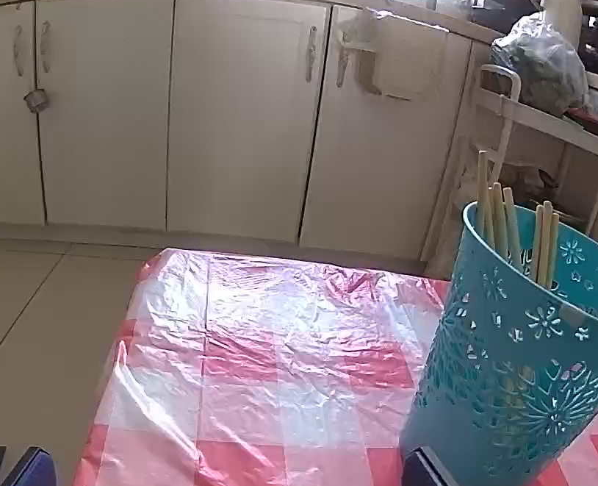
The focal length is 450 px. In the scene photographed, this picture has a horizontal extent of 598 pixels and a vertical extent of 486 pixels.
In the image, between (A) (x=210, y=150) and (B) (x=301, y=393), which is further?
(A) (x=210, y=150)

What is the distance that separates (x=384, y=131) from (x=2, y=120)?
1025 millimetres

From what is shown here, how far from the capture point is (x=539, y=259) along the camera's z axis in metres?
0.260

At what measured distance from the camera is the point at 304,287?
0.428 meters

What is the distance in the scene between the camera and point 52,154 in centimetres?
109.8

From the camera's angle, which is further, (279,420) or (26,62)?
(26,62)

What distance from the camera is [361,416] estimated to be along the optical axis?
29.7cm

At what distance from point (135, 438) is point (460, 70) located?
3.761 ft

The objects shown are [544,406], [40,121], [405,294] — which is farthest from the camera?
[40,121]

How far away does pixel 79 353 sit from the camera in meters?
0.868

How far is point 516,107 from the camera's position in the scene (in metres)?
0.873

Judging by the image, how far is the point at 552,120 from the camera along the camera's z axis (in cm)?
87.6

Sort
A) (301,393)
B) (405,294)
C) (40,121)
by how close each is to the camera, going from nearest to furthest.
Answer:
(301,393), (405,294), (40,121)

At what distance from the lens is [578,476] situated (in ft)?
0.883

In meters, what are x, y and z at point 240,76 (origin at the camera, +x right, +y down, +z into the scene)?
(-0.130, -0.415, 1.066)

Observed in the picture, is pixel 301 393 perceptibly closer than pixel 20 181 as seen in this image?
Yes

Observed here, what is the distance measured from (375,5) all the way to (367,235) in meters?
0.634

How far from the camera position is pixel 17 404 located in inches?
27.76

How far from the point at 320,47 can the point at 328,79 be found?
8.3cm

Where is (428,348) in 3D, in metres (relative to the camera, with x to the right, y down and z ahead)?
(0.116, 0.089, 0.381)

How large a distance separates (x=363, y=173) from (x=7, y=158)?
0.988 meters

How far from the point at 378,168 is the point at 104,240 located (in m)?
0.798

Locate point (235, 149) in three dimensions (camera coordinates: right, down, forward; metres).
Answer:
(-0.158, -0.245, 1.153)
